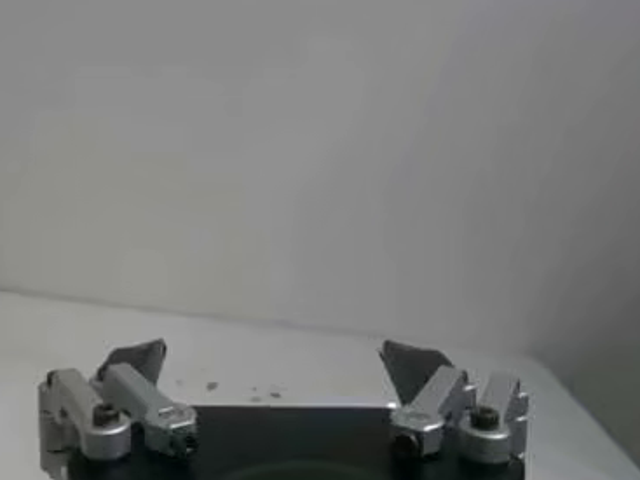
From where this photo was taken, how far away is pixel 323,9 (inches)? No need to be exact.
22 in.
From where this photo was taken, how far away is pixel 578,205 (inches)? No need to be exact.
25 in.
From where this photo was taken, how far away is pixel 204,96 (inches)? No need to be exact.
23 in.
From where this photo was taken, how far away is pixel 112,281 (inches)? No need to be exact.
25 in.
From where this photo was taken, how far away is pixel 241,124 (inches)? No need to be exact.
23 in.
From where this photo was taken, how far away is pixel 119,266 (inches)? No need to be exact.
25 in.
